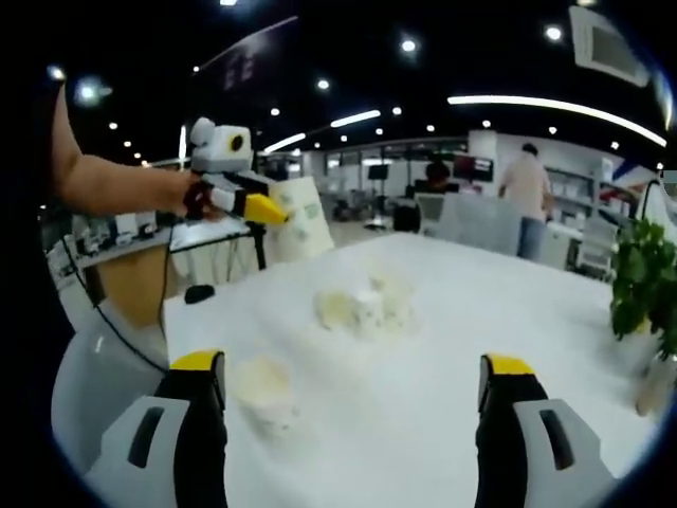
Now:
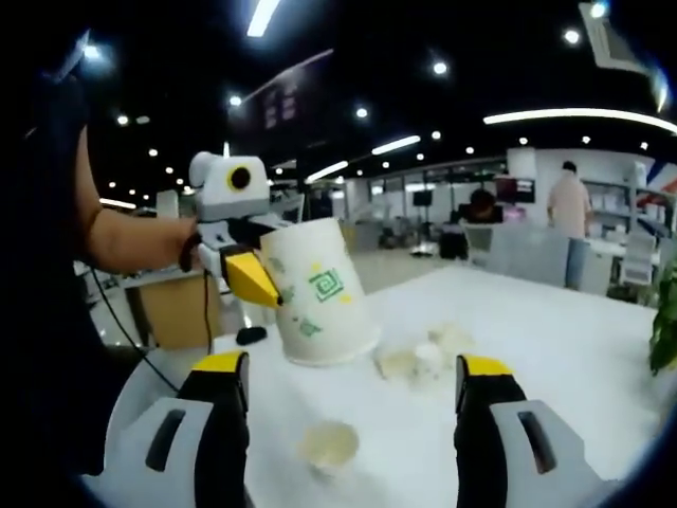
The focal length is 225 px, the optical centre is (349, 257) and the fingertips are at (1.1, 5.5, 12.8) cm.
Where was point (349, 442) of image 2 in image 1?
[282, 381]
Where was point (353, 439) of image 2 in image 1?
[286, 378]
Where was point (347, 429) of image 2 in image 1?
[280, 367]
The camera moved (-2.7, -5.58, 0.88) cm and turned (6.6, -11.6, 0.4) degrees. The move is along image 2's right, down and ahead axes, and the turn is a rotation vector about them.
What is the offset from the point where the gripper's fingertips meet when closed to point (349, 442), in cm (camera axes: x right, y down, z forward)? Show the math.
In image 1: (282, 381)
Lens distortion: too large to triangulate
Depth by eye: about 18.5 cm
Right of the camera: about 0.1 cm
Down from the camera: about 20.5 cm
From the fingertips = (right, down, depth) - fingertips = (0.1, 20.5, 18.5) - (1.1, 5.5, 12.8) = (-1.0, 15.0, 5.7) cm
Between the fingers? no
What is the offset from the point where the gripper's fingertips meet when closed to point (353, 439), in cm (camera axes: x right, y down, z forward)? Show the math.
In image 1: (286, 378)
Lens distortion: too large to triangulate
Depth by eye: about 19.0 cm
Right of the camera: about 0.5 cm
Down from the camera: about 20.4 cm
From the fingertips = (right, down, depth) - fingertips = (0.5, 20.4, 19.0) - (1.1, 5.5, 12.8) = (-0.6, 14.9, 6.2) cm
Between the fingers? no
